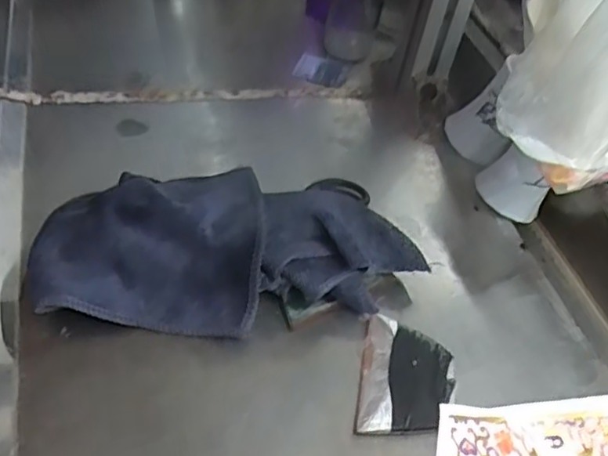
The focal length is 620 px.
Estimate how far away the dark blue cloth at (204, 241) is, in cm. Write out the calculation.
Edge pixels: (26, 273), (423, 254)
Actual size ≈ 26.7 cm
Size in the image = √((423 - 26)² + (273 - 254)²) = 397 px
Depth = focal length × actual size / size in the image = 620 × 26.7 / 397 = 41.7 cm
